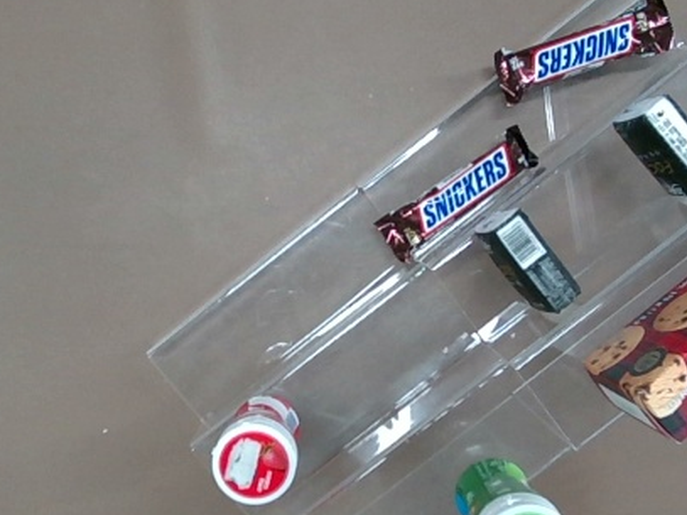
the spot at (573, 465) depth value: 597 mm.
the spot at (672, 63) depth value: 568 mm.
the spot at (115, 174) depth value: 584 mm.
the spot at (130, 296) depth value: 587 mm.
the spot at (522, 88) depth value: 551 mm.
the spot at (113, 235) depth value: 585 mm.
